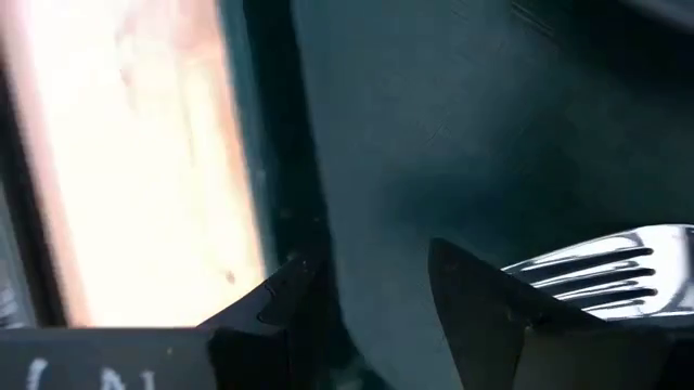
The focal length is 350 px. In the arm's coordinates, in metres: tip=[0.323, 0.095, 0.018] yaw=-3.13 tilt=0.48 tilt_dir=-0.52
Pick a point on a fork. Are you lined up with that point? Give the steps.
Fork: at (618, 275)
Spot straight below the gripper: (406, 240)
Gap right in the image: about 0.067 m
Gap up in the image: about -0.005 m
Image right, in the arm's axes = (cos(yaw), sin(yaw)) = (cos(-3.13), sin(-3.13)) = (-1.000, -0.012)
Image up, in the arm's axes = (-sin(yaw), cos(yaw)) = (0.012, -1.000)
Move = gap right * image right + gap up * image up = 0.067 * (-1.000, -0.012) + (-0.005) * (0.012, -1.000) = (-0.067, 0.004) m
Goal = tip + move = (0.323, 0.095) + (-0.067, 0.004) = (0.256, 0.099) m
Length of the move = sqrt((-0.067)^2 + 0.004^2) = 0.067 m
Lined up (within 0.02 m)? 0.067 >= 0.02, so no
